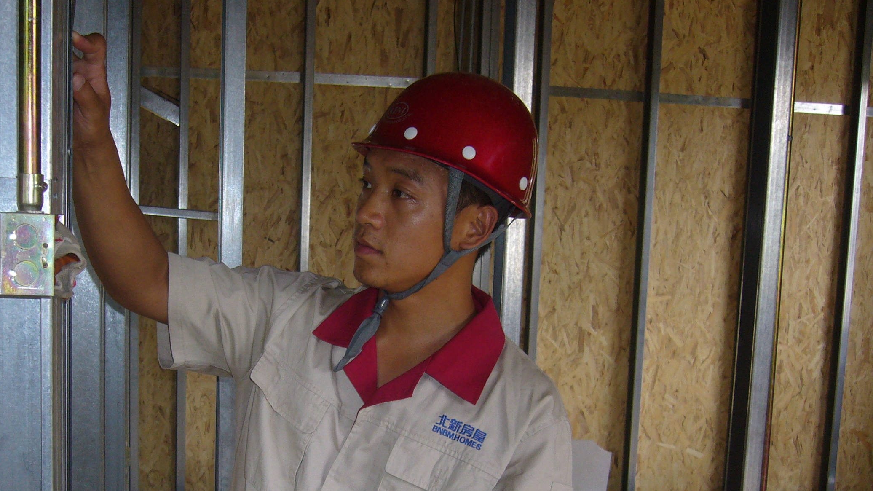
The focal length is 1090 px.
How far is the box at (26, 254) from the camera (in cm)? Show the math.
Endpoints: (27, 212), (25, 295)
Real size ≈ 8.0 cm
Apparent size = √((27 − 25)² + (295 − 212)²) = 83 px
Distance = focal length × real size ÷ apparent size = 1090 × 8.0 ÷ 83 = 105.1 cm
